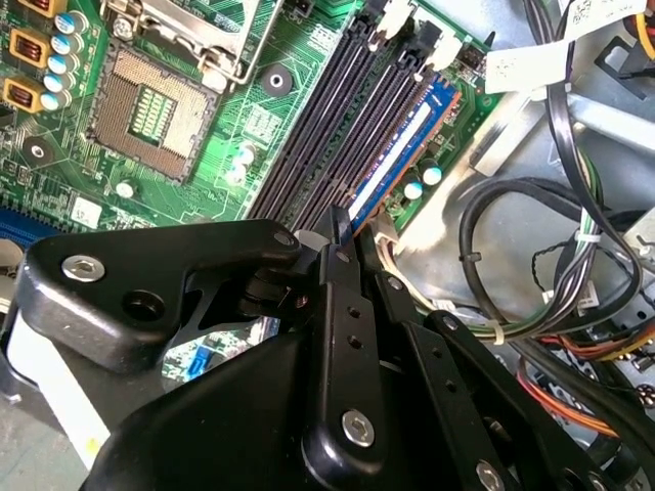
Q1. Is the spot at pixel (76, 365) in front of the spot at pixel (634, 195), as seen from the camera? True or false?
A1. true

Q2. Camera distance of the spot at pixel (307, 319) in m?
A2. 0.102 meters

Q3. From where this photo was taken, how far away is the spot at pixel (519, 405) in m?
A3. 0.090 meters

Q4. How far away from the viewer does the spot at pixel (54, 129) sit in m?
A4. 0.166 meters

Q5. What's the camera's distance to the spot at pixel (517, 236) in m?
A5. 0.206 meters

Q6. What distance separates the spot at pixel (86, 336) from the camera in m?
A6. 0.065 meters

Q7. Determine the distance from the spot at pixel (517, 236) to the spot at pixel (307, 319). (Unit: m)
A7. 0.148 meters

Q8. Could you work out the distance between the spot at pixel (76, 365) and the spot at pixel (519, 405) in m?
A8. 0.089 meters

